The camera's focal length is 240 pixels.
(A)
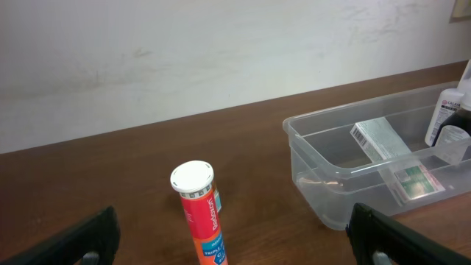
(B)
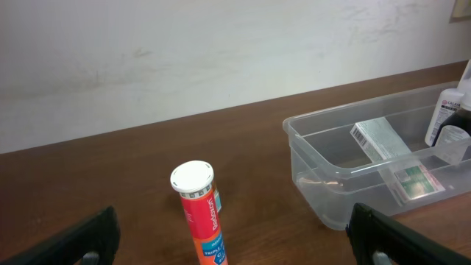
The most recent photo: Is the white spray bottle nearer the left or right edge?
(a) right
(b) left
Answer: a
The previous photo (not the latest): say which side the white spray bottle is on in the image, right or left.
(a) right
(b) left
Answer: a
